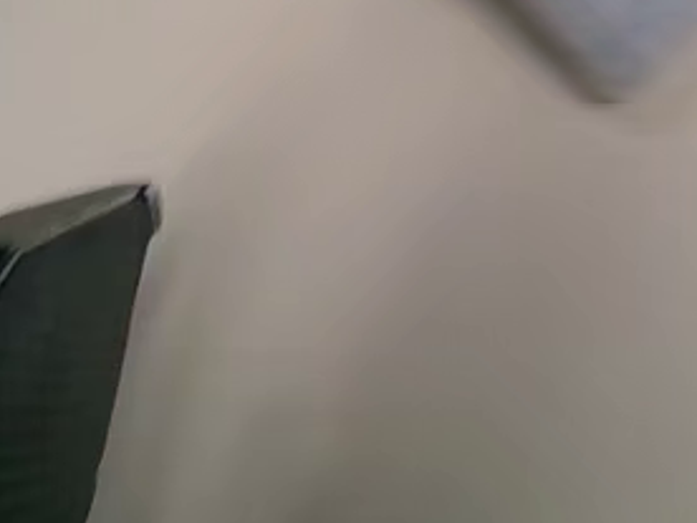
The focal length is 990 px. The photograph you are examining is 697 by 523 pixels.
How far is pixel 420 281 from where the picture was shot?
0.12 m

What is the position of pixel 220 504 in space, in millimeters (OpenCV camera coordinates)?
(-13, 25, 111)

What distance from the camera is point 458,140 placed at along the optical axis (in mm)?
127

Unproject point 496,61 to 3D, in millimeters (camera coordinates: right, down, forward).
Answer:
(20, -27, 131)

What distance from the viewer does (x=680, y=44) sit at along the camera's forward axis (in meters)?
0.13

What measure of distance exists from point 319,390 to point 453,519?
20 mm

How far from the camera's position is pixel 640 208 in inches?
4.69

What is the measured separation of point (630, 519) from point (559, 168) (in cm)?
4.3

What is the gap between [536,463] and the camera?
0.359ft

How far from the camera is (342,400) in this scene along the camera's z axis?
115mm

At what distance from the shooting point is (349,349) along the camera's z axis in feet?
0.39

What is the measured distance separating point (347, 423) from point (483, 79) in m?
0.05

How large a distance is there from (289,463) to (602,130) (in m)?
0.06

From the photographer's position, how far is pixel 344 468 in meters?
0.11

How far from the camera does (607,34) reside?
128 mm

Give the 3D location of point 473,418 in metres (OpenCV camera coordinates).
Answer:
(0.014, 0.017, 0.113)
